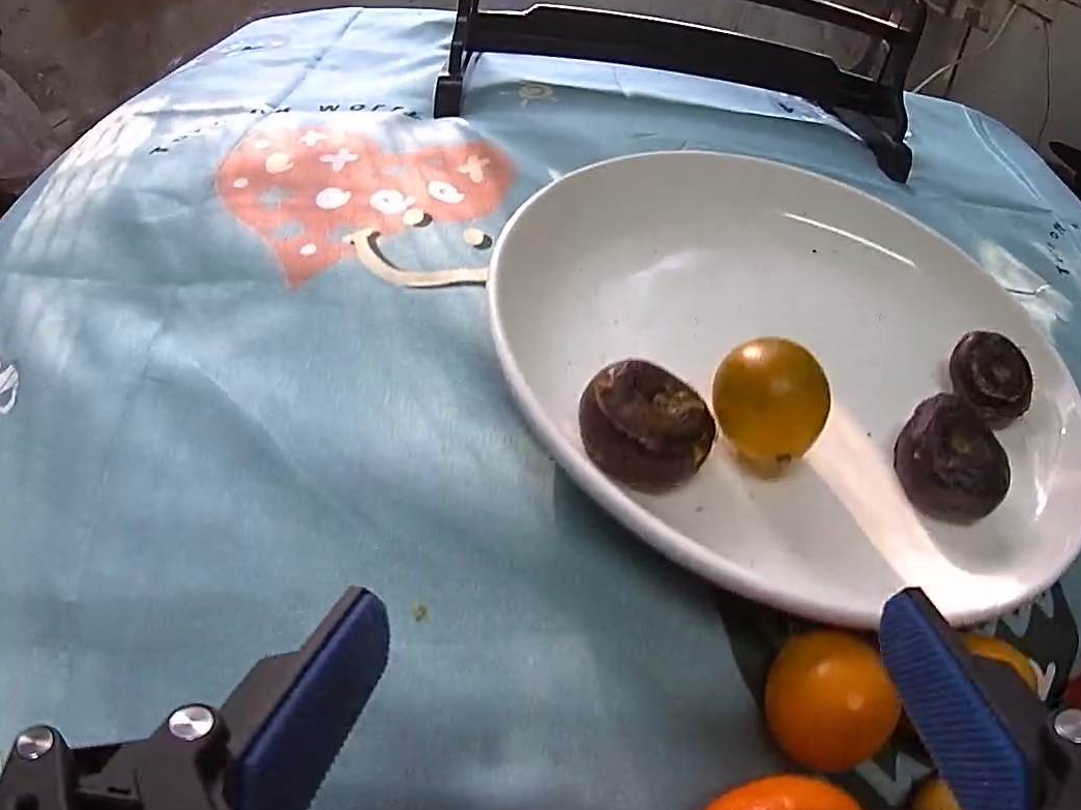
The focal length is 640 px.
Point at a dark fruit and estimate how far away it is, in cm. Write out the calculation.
Location: (645, 426)
Endpoints: (587, 387), (700, 466)
Size in pixels = sqrt((700 - 587)^2 + (466 - 387)^2) = 138 px
True size: about 4.1 cm
Depth = focal length * true size / size in pixels = 640 * 4.1 / 138 = 19.0 cm
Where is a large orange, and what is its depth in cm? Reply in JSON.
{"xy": [829, 697], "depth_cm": 13.8}
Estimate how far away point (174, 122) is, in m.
0.291
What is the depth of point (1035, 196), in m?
0.483
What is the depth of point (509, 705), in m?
0.149
